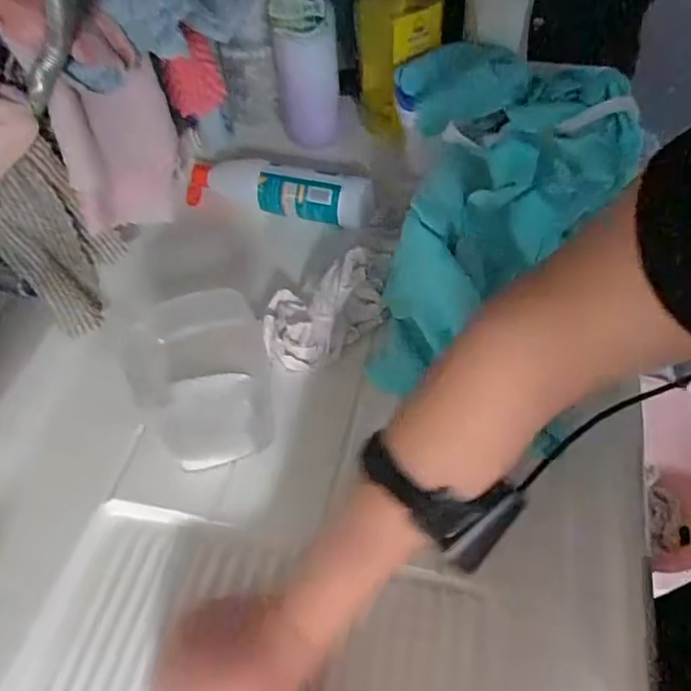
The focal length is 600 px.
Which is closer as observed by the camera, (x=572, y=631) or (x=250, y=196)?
(x=572, y=631)

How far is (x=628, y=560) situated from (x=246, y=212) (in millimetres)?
545

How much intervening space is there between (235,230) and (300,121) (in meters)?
0.20

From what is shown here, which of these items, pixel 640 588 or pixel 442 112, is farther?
pixel 442 112

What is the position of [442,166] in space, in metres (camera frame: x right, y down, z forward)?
(0.102, -0.187, 0.631)

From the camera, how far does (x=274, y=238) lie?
0.75 m

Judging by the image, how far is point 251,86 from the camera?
783mm

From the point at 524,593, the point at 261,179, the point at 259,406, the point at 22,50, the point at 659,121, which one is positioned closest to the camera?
the point at 22,50

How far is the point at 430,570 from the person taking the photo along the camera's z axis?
1.548 feet

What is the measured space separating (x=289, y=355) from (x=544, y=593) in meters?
0.30

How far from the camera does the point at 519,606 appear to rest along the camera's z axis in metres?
0.48

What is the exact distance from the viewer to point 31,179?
530mm

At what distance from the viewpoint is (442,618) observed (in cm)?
48.8

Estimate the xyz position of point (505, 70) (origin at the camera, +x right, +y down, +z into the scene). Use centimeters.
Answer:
(17.6, -30.2, 66.2)

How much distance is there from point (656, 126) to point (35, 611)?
0.73 meters

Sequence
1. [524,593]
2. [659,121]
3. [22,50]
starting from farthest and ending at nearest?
[659,121] → [524,593] → [22,50]

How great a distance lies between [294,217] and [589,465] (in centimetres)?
43.7

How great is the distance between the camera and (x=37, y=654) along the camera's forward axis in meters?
0.47

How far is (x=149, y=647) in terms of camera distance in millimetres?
485

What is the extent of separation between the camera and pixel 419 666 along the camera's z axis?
0.47 meters

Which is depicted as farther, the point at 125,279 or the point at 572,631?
the point at 125,279

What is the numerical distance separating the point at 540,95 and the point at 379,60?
0.663ft

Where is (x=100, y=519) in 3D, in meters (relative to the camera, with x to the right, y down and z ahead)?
(-0.214, 0.151, 0.525)
